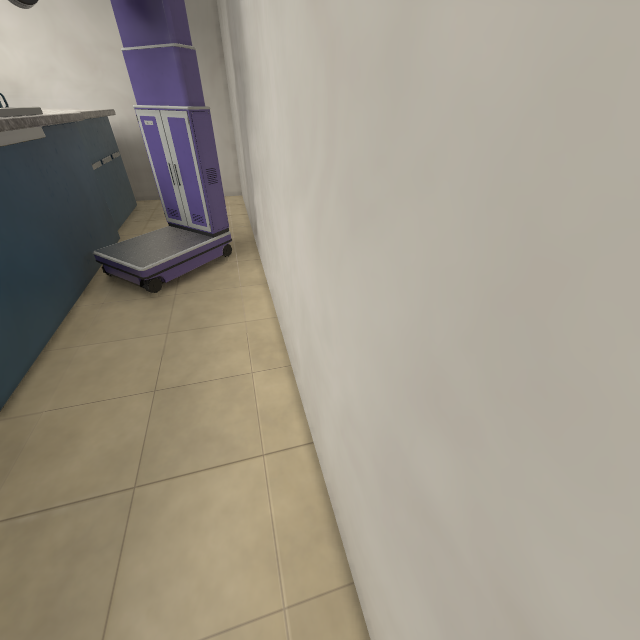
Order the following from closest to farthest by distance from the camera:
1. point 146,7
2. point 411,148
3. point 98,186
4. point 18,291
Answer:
point 411,148 < point 18,291 < point 146,7 < point 98,186

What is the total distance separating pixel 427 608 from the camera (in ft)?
1.194

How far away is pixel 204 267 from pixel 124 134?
2.306 m

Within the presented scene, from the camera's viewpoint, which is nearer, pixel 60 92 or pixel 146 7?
pixel 146 7

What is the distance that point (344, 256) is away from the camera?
0.463 metres

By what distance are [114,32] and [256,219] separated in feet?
8.375

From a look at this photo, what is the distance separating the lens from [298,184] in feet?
2.269

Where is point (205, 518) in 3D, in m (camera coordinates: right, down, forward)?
(-0.334, 0.578, 0.866)

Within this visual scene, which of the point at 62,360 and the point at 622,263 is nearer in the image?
the point at 622,263

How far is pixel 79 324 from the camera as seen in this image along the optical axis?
160.3cm

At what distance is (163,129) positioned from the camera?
6.078 feet

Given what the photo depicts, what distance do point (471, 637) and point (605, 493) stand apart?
9.92 inches

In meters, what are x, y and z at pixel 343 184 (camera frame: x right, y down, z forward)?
(0.033, -0.192, 0.422)

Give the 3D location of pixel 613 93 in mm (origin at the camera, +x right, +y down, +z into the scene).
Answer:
(121, -93, 122)

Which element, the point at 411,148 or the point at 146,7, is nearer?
the point at 411,148

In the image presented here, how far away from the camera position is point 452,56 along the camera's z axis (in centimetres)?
20.0

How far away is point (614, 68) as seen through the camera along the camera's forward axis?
121mm

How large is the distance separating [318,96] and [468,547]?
0.606 meters

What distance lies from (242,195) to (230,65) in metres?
1.561

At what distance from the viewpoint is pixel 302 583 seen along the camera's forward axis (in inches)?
29.60

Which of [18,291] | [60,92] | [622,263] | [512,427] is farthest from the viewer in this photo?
[60,92]

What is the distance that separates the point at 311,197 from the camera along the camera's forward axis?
0.598 meters

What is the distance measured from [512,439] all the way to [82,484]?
4.029ft
